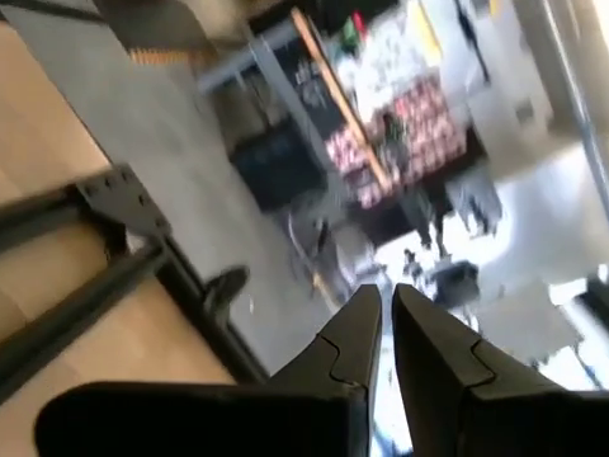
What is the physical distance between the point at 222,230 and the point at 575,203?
3.034 metres

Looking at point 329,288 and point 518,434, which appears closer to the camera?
point 518,434

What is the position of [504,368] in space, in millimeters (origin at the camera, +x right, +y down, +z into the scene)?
(31, 22, 61)

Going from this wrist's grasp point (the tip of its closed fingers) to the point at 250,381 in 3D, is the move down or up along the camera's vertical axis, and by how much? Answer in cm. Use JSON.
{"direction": "down", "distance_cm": 10.3}

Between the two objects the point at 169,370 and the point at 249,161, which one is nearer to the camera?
the point at 169,370

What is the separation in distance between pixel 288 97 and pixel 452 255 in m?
1.698

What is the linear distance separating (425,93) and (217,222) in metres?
2.008

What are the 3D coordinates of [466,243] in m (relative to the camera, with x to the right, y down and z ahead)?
(1.215, 0.110, 3.001)

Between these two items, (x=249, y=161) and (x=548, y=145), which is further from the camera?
(x=548, y=145)

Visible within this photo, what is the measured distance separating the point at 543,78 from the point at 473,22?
720 mm

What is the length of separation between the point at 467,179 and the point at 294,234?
127.3cm

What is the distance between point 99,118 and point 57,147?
165.8 cm

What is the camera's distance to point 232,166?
104.76 inches

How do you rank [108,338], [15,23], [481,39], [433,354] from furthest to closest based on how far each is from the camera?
[481,39], [15,23], [108,338], [433,354]

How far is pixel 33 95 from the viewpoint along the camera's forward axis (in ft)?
0.934

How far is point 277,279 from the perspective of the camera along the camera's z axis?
2.434 metres

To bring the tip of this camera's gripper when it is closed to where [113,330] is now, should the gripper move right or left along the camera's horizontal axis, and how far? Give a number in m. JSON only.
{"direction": "left", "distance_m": 0.134}

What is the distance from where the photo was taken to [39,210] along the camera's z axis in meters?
0.233

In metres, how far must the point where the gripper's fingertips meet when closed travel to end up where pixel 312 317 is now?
2.560

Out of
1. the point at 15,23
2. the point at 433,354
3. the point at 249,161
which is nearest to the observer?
the point at 433,354

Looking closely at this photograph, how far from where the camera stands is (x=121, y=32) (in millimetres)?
2238

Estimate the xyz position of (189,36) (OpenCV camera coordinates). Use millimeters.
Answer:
(-843, -1420, 3106)

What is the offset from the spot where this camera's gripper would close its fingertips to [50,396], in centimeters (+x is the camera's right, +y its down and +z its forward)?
(-14.2, 6.2, 9.8)

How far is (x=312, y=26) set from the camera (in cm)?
272.0

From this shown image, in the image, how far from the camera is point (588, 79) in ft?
9.903

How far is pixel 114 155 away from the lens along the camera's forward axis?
66.67 inches

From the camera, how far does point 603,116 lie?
3.085 m
